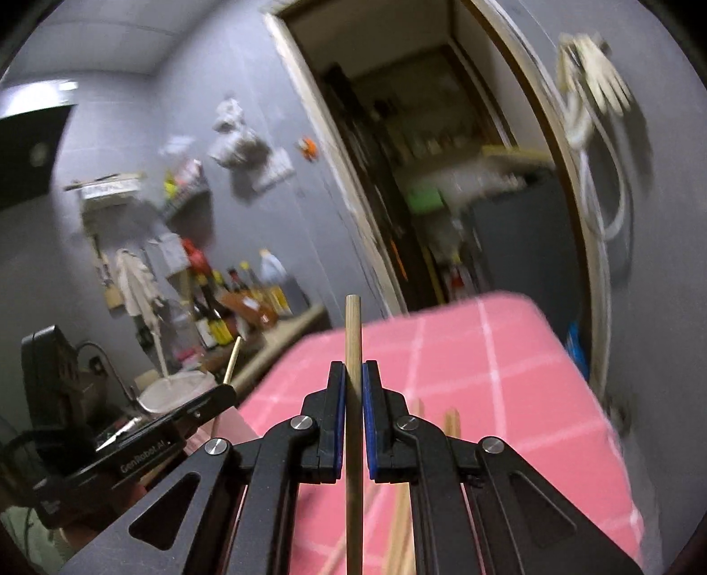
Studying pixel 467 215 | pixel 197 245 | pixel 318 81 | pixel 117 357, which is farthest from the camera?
pixel 467 215

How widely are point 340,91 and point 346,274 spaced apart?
4.210 feet

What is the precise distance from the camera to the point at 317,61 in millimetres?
1425

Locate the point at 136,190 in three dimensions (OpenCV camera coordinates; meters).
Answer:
(-0.818, -0.377, 0.759)

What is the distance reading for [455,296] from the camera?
1721mm

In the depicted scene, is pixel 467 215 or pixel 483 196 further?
pixel 467 215

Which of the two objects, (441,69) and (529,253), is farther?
(441,69)

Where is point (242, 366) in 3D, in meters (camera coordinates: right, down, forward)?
(-0.278, 0.196, 0.633)

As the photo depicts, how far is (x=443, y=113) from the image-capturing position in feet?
5.527

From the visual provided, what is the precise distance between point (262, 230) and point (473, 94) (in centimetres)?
176.5

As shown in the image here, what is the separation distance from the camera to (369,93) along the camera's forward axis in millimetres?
1786

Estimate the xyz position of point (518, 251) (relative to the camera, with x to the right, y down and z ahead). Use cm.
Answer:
(69.6, -15.6, 100.9)

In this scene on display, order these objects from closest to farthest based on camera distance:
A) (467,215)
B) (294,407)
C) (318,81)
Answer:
(294,407) → (318,81) → (467,215)

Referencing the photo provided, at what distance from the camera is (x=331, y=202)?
0.842 metres

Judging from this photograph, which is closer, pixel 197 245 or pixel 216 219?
pixel 216 219

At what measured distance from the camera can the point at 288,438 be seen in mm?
71

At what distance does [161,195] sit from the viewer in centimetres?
97.6

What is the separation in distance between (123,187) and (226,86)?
559 mm

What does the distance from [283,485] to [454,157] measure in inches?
84.60

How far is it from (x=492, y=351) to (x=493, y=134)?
1.891 m

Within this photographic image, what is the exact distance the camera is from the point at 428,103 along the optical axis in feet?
5.559

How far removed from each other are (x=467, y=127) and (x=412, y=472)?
218.4 centimetres

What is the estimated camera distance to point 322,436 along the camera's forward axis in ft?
0.251
